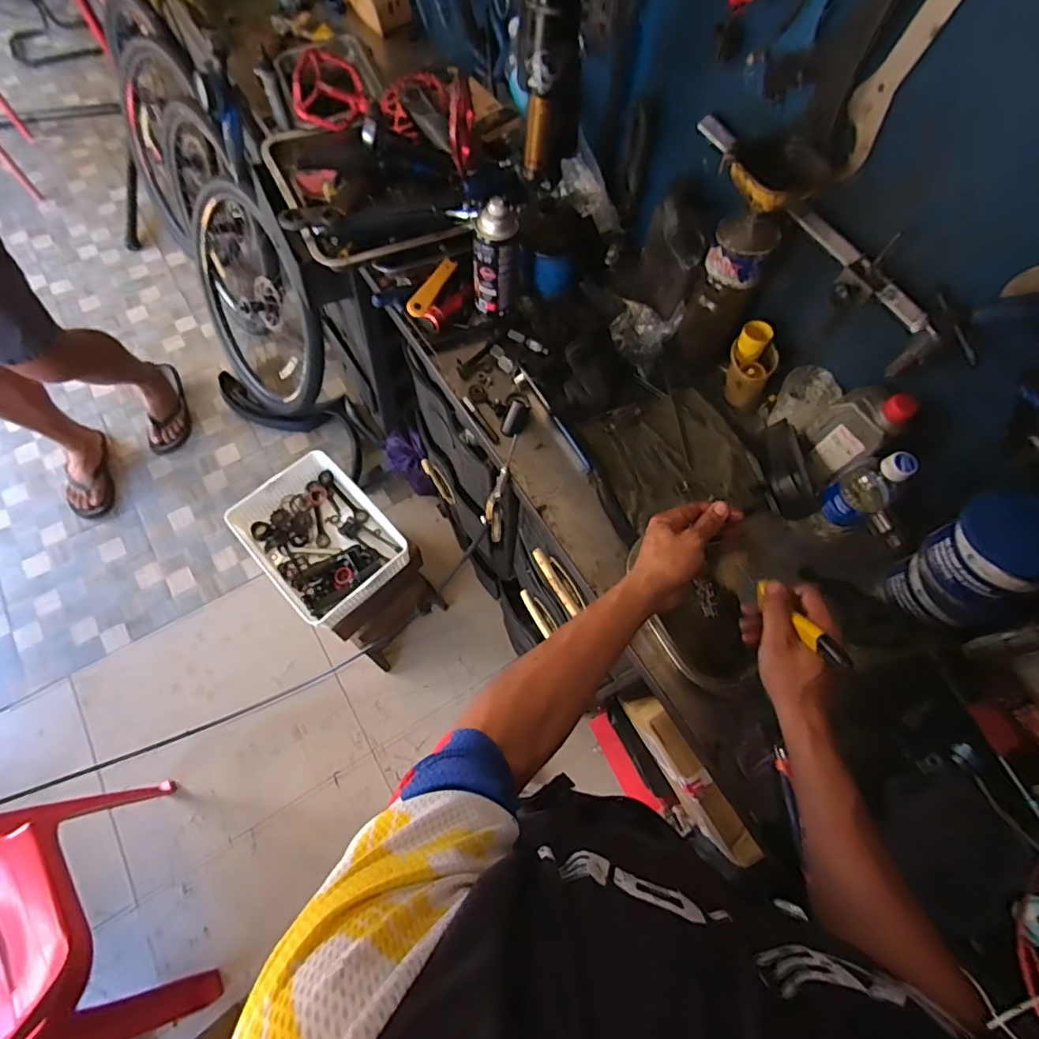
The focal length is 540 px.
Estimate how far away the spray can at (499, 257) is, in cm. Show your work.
Edge pixels: (496, 196), (496, 316)
True span ≈ 17.7 cm
Span in pixels = 316 − 196 = 120 px
Depth = focal length × true span ÷ span in pixels = 540 × 17.7 ÷ 120 = 79.7 cm
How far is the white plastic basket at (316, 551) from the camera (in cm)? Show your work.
Edge pixels: (269, 478), (369, 597)
True span ≈ 33.5 cm
Span in pixels = √((369 − 269)² + (597 − 478)²) = 155 px
Depth = focal length × true span ÷ span in pixels = 540 × 33.5 ÷ 155 = 116.7 cm
